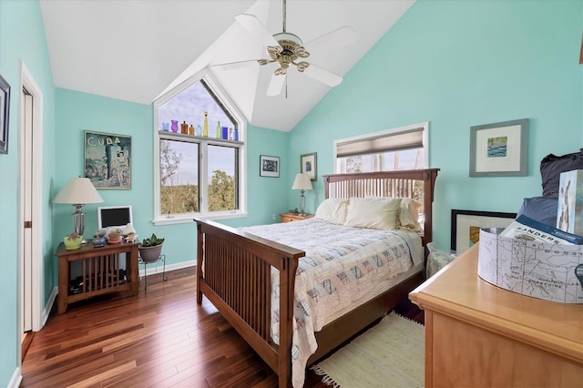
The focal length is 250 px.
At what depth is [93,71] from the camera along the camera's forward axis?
2.82 m

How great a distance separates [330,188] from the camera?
4016 millimetres

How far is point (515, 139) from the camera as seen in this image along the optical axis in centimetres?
241

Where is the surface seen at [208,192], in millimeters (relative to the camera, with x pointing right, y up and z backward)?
(-1394, 23, -4133)

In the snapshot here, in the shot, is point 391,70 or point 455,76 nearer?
point 455,76

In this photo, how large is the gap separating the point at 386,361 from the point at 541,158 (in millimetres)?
2287

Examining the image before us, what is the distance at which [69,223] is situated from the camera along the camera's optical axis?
2.94m

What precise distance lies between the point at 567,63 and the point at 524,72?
279 mm

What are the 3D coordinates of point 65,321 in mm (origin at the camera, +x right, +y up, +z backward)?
(-2061, -1165, -2250)

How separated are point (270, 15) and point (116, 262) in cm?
336

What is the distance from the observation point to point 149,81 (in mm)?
3143

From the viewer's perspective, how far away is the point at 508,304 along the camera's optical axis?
58 centimetres

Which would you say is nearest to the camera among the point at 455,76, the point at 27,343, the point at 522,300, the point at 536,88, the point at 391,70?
the point at 522,300

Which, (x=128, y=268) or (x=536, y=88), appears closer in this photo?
(x=536, y=88)

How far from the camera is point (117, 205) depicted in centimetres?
323

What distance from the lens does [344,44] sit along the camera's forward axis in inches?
79.0

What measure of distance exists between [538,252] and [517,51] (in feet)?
9.36

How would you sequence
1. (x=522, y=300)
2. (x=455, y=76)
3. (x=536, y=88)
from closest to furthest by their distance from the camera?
(x=522, y=300) < (x=536, y=88) < (x=455, y=76)

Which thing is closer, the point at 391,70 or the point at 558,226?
the point at 558,226

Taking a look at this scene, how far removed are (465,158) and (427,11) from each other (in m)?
1.88

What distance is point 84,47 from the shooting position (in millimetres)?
2605

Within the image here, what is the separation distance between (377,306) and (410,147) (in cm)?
207

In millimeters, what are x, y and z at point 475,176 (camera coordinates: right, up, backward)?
(1991, 192, -2668)
